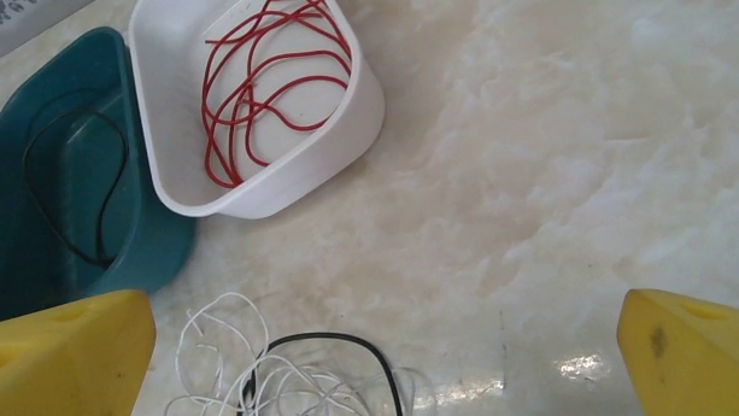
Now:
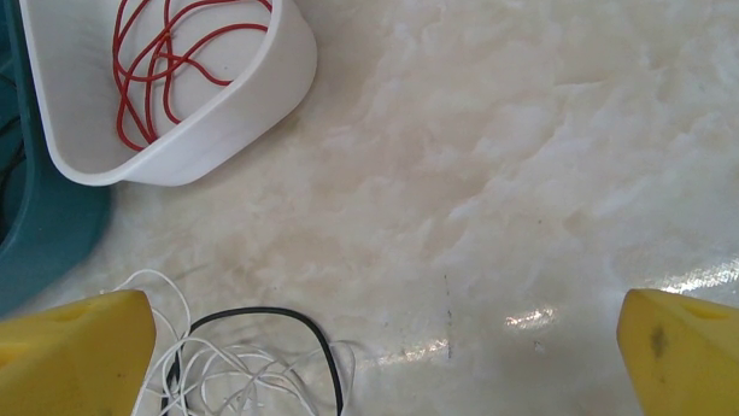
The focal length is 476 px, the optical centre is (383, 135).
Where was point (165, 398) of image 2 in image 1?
[240, 412]
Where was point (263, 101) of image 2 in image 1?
[339, 147]
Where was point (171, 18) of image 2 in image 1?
[253, 69]
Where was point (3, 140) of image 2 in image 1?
[101, 171]
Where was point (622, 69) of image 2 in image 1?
[667, 127]
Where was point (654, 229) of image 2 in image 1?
[699, 277]
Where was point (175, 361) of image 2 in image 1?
[251, 378]
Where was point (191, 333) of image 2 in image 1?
[268, 352]
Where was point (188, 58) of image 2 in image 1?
[268, 105]
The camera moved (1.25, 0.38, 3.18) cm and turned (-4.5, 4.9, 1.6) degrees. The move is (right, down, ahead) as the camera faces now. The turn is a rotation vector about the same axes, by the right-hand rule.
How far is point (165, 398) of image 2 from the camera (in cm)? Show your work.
In image 1: (240, 412)
Lens distortion: small
Without the rotation = (240, 412) rotated by (4.5, -4.9, -1.6) degrees = (209, 375)
Parallax in x = 209 − 165 = 44 px
Pixels from centre = 209 − 383 = -174 px
Depth = (focal length × move right − pixels from centre × move ahead) ÷ parallax = (476 × 1.25 − (-174) × 3.18) ÷ 44 = (595 − (-553.32)) ÷ 44 = 1148.32 ÷ 44 = 26.1 cm
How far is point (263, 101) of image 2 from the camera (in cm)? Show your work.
In image 1: (339, 147)
Lens distortion: small
Without the rotation = (339, 147) rotated by (4.5, -4.9, -1.6) degrees = (297, 111)
Parallax in x = 297 − 263 = 34 px
Pixels from centre = 297 − 383 = -86 px
Depth = (focal length × move right − pixels from centre × move ahead) ÷ parallax = (476 × 1.25 − (-86) × 3.18) ÷ 34 = (595 − (-273.48)) ÷ 34 = 868.48 ÷ 34 = 25.5 cm
